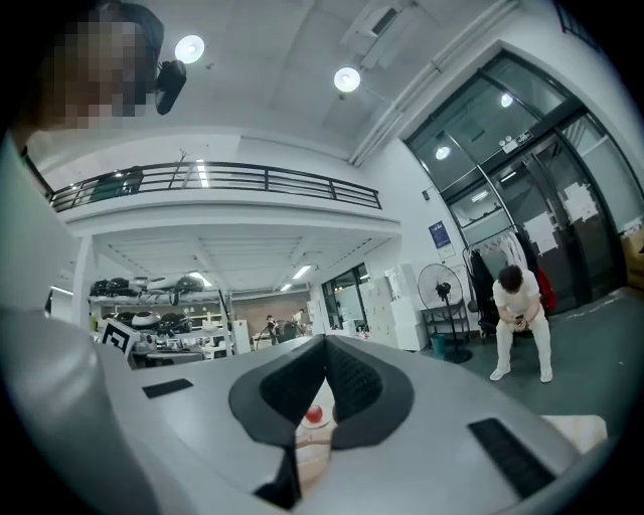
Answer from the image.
Q: Could you check which is nearer to the camera, the surface at (247, 338) or the surface at (215, 269)?
A: The surface at (215, 269) sits closer.
Q: The surface at (266, 155) is less than 2.1 m from camera, true?
A: No
Q: Could you estimate how far the surface at (456, 234) is from the camera?
A: Around 2.3 m.
Q: What depth does the camera see the surface at (234, 130) at?
A: Estimated at 2.5 m.
Q: Need depth of the surface at (389, 320) from the camera.
A: Roughly 3.2 m from the viewpoint.
Q: How far away does the surface at (264, 135) sit from the point where this was shot?
A: Roughly 2.9 m from the viewpoint.
